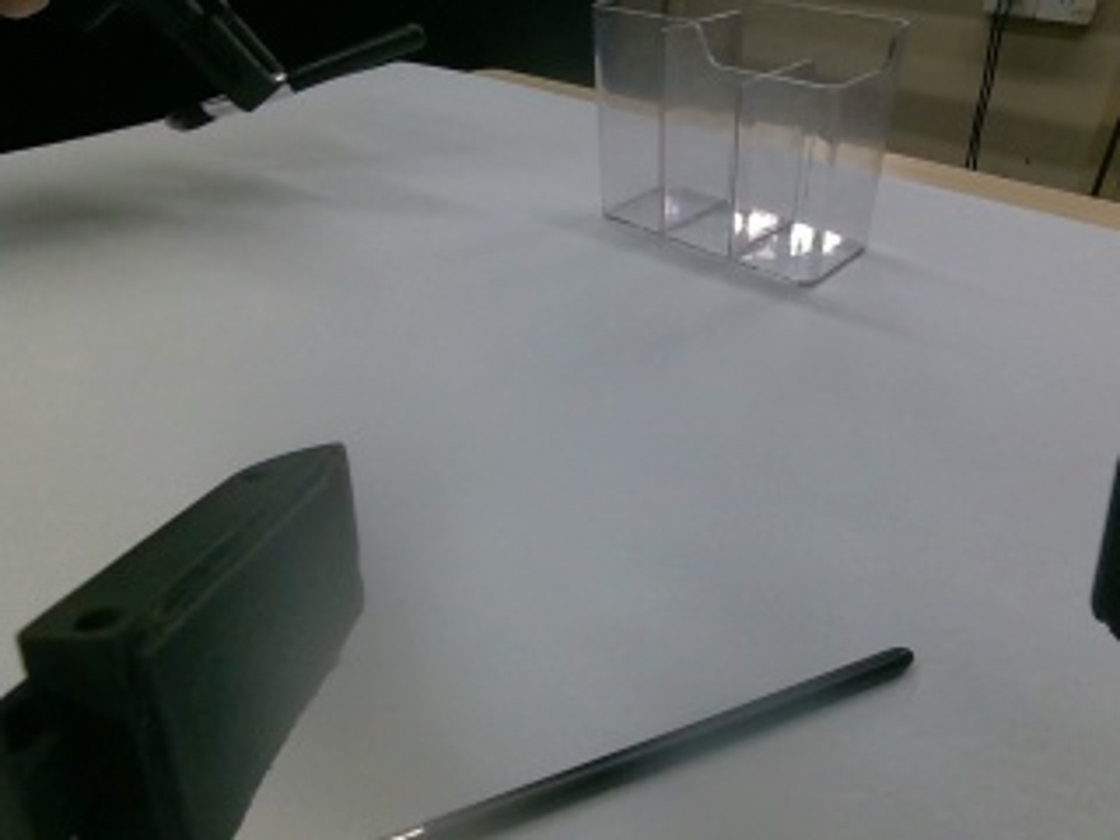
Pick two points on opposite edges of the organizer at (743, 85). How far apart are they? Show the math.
Physical size ≈ 13.2 cm
Edges: (599, 113), (879, 155)
Size in the image = √((879 - 599)² + (155 - 113)²) = 283 px
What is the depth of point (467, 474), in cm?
23.9
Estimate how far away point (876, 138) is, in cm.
32.3
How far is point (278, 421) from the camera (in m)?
0.260
